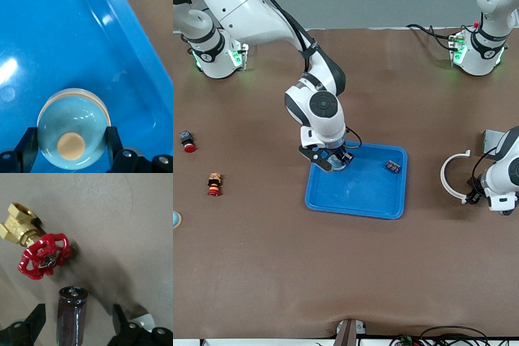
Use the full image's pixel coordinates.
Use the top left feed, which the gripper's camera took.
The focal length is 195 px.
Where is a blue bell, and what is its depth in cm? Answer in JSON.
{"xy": [72, 133], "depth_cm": 13.7}
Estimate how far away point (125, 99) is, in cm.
19.2
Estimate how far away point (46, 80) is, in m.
0.191
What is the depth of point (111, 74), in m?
0.188
